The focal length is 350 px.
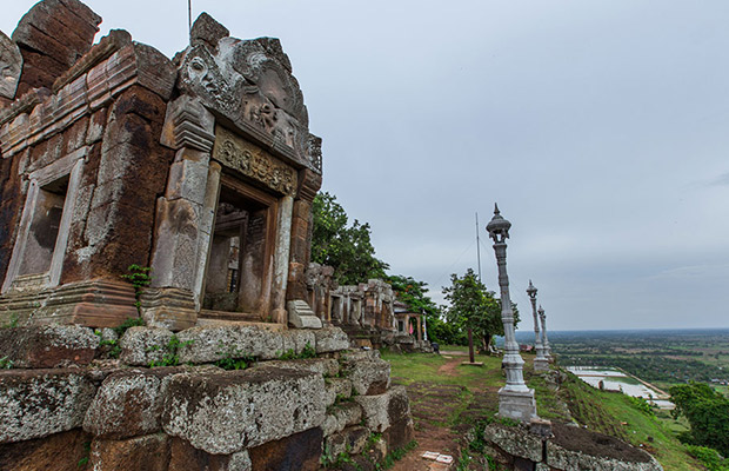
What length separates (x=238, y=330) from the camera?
3.27 meters

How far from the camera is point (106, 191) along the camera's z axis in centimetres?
335

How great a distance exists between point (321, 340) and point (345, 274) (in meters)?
22.1

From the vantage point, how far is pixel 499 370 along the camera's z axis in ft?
48.1

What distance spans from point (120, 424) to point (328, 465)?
179cm

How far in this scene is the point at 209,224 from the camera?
3908mm

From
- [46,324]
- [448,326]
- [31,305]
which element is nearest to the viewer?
[46,324]

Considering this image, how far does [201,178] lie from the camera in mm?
3734

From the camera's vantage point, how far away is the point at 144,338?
8.99ft

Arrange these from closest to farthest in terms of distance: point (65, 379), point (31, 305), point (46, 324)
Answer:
point (65, 379), point (46, 324), point (31, 305)

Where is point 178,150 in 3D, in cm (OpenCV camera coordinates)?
(-199, -91, 371)

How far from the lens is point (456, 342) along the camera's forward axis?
1315 inches

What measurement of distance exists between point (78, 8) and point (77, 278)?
221 inches

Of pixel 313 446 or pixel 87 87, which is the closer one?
pixel 313 446

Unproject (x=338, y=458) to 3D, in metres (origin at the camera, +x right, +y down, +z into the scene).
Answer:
(-0.25, 2.12, 3.32)

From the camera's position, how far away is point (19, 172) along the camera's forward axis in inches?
187

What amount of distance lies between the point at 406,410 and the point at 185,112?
441 cm

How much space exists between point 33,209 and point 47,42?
3.33 metres

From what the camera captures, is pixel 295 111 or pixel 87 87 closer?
pixel 87 87

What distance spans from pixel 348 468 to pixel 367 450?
0.48 meters

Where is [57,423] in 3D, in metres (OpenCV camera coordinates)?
(-1.95, 1.19, 2.21)

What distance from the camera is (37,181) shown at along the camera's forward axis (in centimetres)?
442
